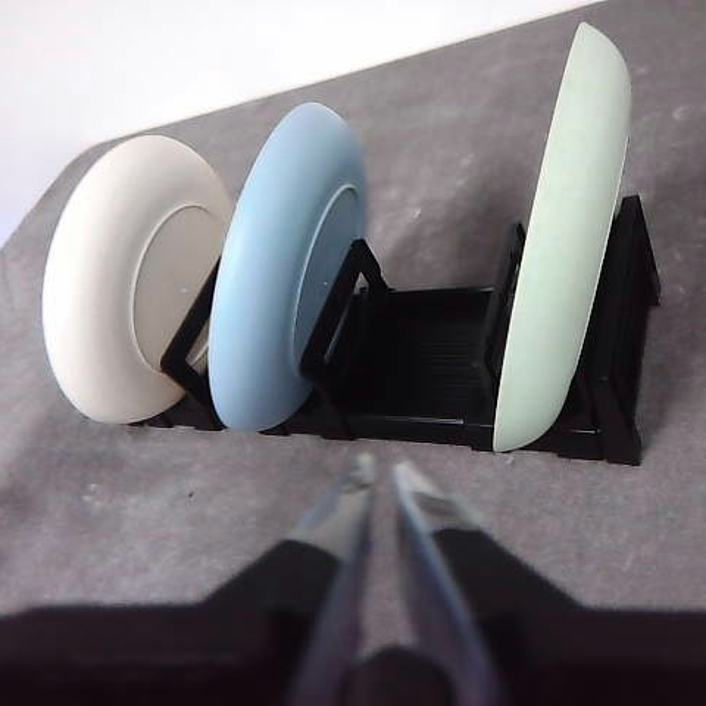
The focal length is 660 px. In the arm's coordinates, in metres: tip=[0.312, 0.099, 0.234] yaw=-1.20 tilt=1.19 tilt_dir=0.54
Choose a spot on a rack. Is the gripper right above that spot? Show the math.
Rack: at (419, 369)
Where the gripper would land: below the picture
Offset right in the picture ≈ -0.058 m
Offset up in the picture ≈ 0.231 m
Picture right, in the arm's axes = (cos(yaw), sin(yaw)) = (cos(-1.20), sin(-1.20)) = (0.362, -0.932)
Picture up, in the arm's axes = (-sin(yaw), cos(yaw)) = (0.932, 0.362)
Move = offset right × picture right + offset up × picture up = -0.058 × (0.362, -0.932) + 0.231 × (0.932, 0.362) = (0.194, 0.138) m
Goal = tip + move = (0.312, 0.099) + (0.194, 0.138) = (0.506, 0.237) m
Distance to move = √(0.194² + 0.138²) = 0.238 m
Lined up (within 0.02 m)? 0.238 ≥ 0.02, so no
